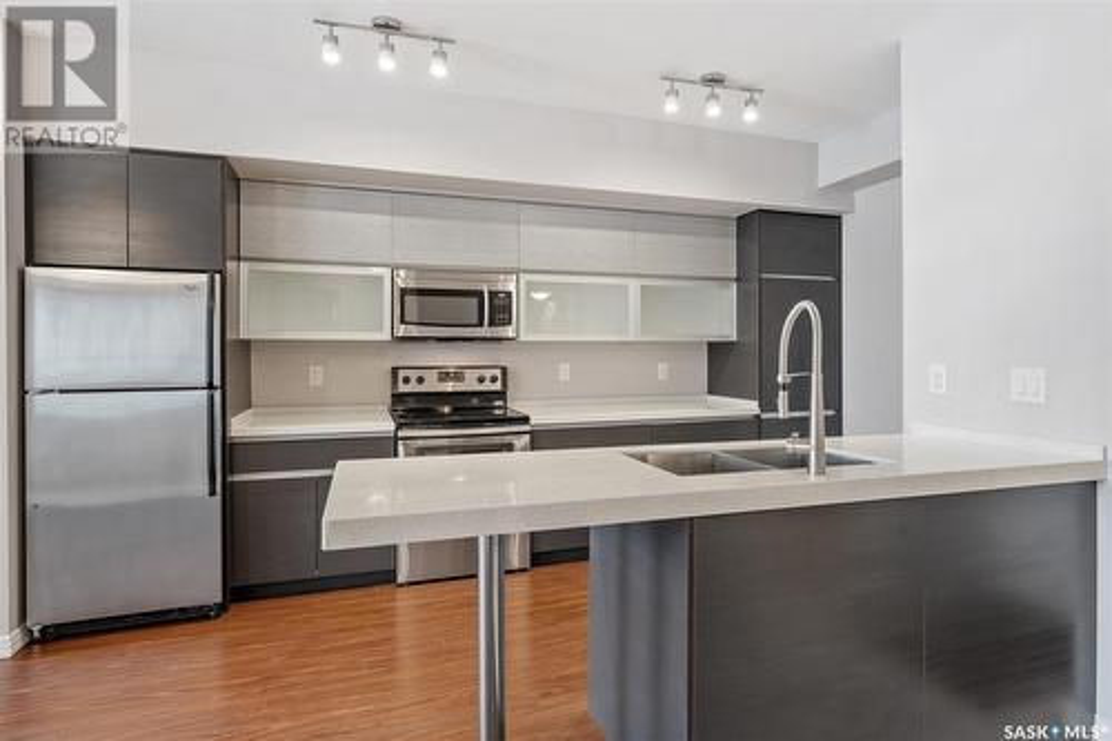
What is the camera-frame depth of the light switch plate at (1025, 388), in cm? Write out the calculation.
Opposite edges: (1008, 385), (1046, 385)
Physical size parallel to the image plane ≈ 12.7 cm
Size in pixels = 1046 − 1008 = 38 px
Focal length ≈ 650 px
Distance = focal length × physical size / size in pixels = 650 × 12.7 / 38 = 217.2 cm
